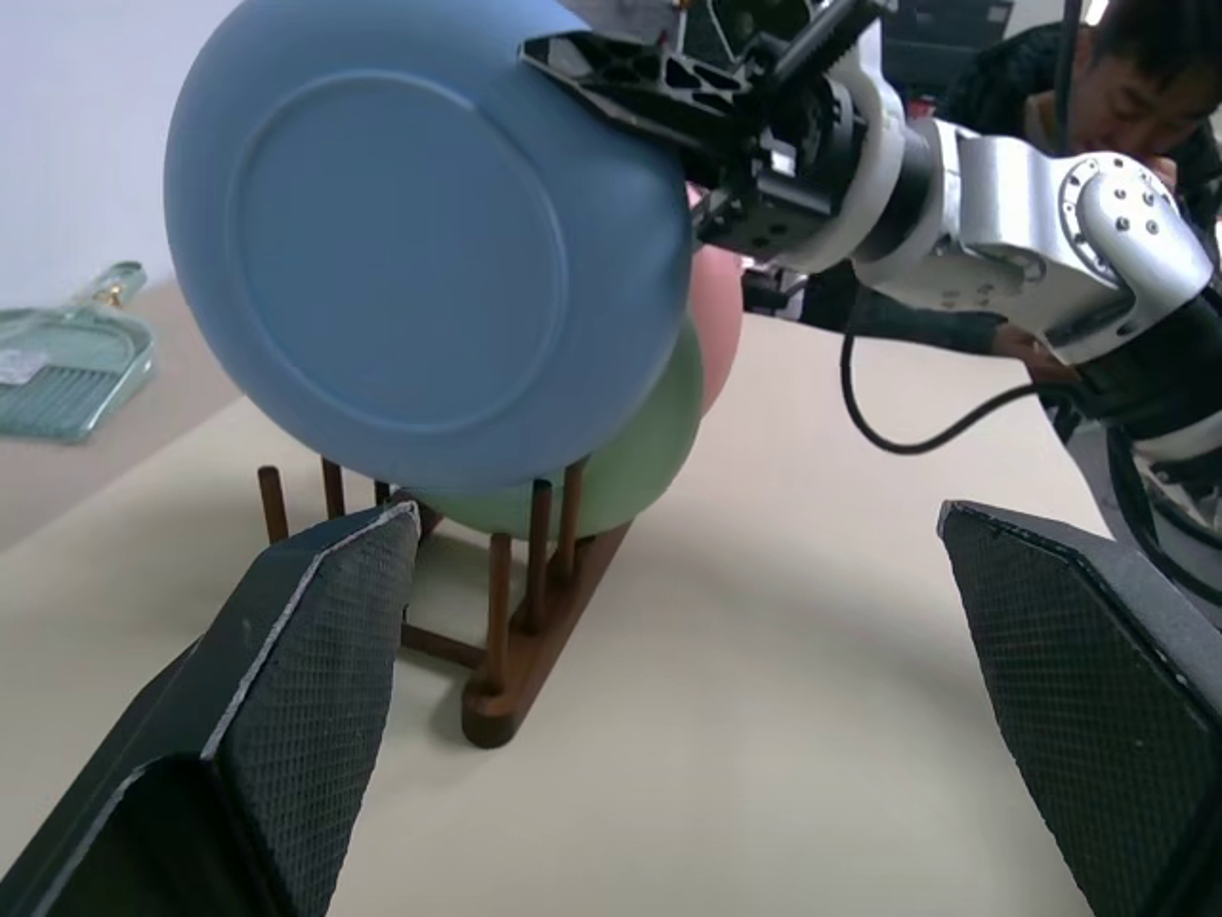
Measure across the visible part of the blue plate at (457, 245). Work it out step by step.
True span ≈ 17.1 cm
Edges: (170, 245), (690, 245)
Span in the image = 690 − 170 = 520 px
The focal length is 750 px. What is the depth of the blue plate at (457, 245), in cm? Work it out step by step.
Distance = focal length × true span ÷ span in the image = 750 × 17.1 ÷ 520 = 24.7 cm
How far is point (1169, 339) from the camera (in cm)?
26.8
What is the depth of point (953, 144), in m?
0.257
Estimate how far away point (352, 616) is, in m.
0.079
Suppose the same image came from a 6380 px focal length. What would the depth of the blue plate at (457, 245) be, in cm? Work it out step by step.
Distance = focal length × true span ÷ span in the image = 6380 × 17.1 ÷ 520 = 209.8 cm
